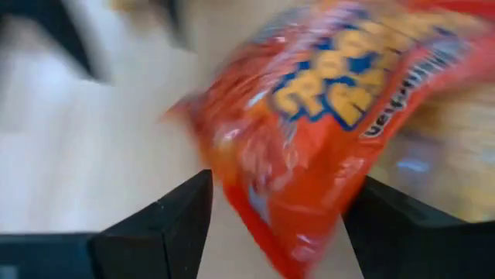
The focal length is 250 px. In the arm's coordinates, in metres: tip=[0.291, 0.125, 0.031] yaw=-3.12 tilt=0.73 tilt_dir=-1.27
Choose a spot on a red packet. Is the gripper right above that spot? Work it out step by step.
Red packet: pixel (309, 115)
Going straight down, the gripper lands at: (270, 183)
Offset right in the image ≈ 0.018 m
Offset up in the image ≈ 0.021 m
Image right, in the arm's axes = (cos(yaw), sin(yaw)) = (cos(-3.12), sin(-3.12)) = (-1.000, -0.022)
Image up, in the arm's axes = (-sin(yaw), cos(yaw)) = (0.022, -1.000)
Move = offset right * image right + offset up * image up = 0.018 * (-1.000, -0.022) + 0.021 * (0.022, -1.000) = (-0.018, -0.021) m
New position = tip + move = (0.291, 0.125) + (-0.018, -0.021) = (0.273, 0.104) m
Distance to move = sqrt((-0.018)^2 + (-0.021)^2) = 0.028 m
Lined up (within 0.02 m)? 0.028 >= 0.02, so no
